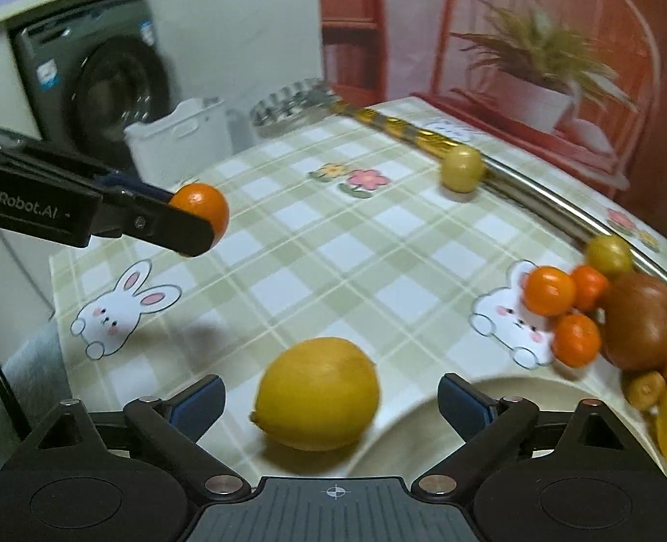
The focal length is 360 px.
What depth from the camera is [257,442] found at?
7.77 inches

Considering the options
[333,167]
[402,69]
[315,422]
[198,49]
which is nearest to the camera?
[315,422]

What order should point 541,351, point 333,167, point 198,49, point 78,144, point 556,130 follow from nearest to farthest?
point 541,351, point 333,167, point 556,130, point 78,144, point 198,49

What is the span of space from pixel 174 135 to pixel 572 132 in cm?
111.1

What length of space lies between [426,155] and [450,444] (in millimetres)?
351

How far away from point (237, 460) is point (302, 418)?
0.298 feet

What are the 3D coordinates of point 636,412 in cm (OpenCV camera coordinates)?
(21.9, 9.7, 18.0)

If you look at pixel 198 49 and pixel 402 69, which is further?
pixel 198 49

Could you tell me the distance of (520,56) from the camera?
0.512 m

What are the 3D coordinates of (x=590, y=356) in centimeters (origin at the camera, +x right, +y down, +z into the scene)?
(17.3, 5.4, 19.6)

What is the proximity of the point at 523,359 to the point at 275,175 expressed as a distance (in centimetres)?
32.2

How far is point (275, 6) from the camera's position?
43.03 inches

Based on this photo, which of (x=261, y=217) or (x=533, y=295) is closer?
(x=533, y=295)

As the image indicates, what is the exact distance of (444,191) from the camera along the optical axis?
373 mm

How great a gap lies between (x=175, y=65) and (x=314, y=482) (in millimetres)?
1664

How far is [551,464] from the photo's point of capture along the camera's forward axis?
0.055m

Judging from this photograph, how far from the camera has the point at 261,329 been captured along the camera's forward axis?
26.1 cm

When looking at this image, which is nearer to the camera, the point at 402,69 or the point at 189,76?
the point at 402,69

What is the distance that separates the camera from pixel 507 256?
11.81 inches

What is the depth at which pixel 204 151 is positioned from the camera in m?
1.156

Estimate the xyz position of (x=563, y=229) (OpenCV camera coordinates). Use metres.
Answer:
(0.228, -0.045, 0.310)

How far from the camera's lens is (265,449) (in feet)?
0.637

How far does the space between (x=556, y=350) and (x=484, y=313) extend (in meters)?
0.064
